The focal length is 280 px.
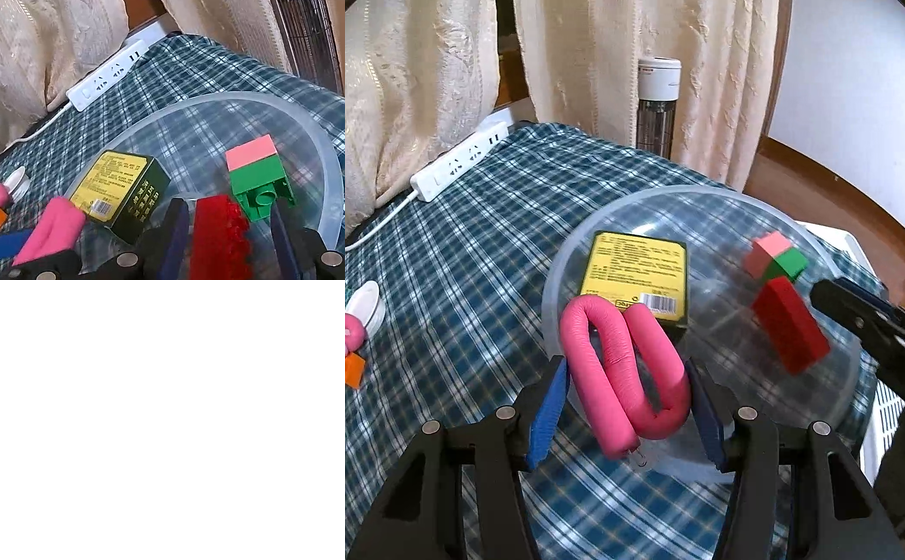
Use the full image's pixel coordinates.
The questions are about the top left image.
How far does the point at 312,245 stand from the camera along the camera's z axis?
0.079m

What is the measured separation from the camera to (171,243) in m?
0.092

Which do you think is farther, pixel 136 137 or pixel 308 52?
pixel 308 52

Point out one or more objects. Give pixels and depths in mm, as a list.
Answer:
- red brick (219, 259): 127 mm

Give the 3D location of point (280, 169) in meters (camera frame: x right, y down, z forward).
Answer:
(0.058, 0.017, 0.146)

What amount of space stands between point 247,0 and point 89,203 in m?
0.457

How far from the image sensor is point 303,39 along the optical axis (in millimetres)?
550

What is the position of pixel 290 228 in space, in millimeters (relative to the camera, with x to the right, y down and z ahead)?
(40, 32, 90)

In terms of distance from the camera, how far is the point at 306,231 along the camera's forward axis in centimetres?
8.7

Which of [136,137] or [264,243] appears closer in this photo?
[264,243]

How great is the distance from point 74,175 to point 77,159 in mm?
33

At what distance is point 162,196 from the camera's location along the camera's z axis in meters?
0.225

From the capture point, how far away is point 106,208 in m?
0.198

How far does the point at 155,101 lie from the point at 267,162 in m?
0.236

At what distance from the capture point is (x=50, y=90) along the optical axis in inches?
22.83

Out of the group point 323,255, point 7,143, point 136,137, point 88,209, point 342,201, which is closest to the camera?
point 323,255

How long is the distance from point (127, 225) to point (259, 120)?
0.426ft

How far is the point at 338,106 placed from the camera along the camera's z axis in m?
0.196
